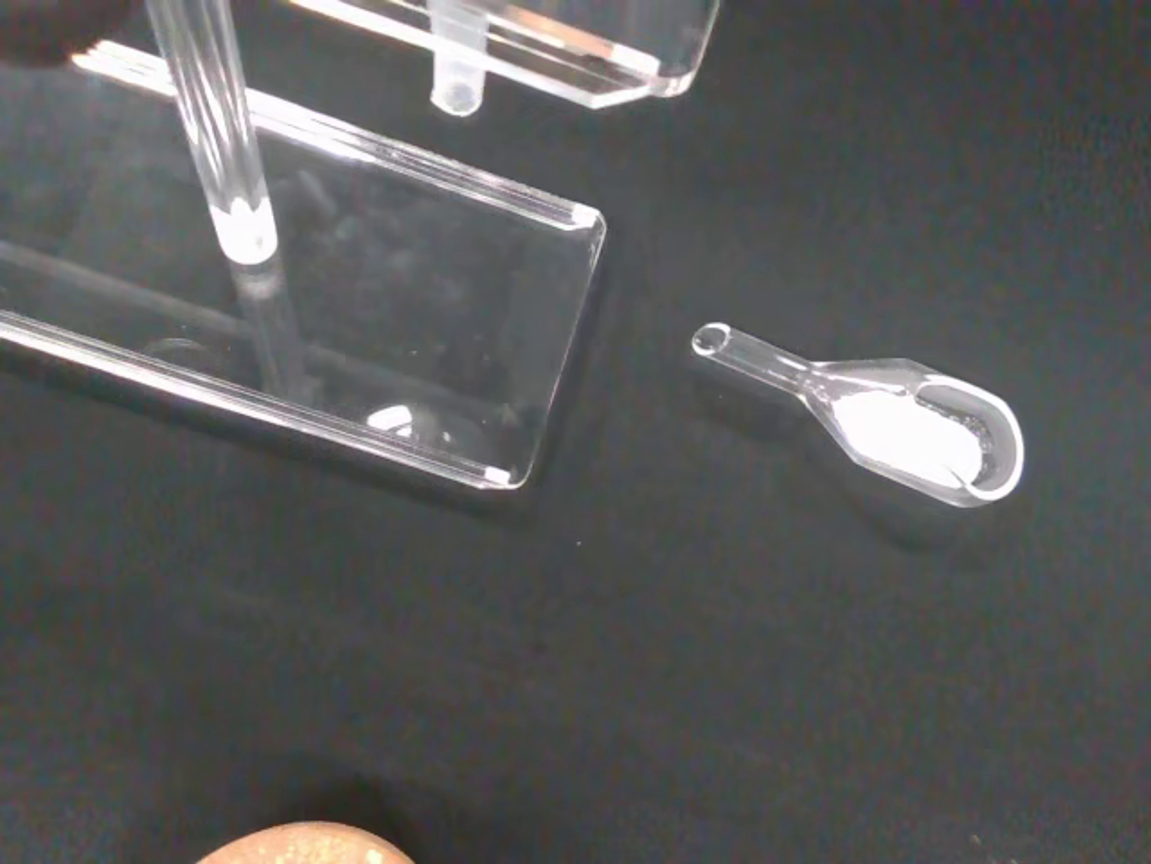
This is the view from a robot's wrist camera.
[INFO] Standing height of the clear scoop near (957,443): 0.018 meters.
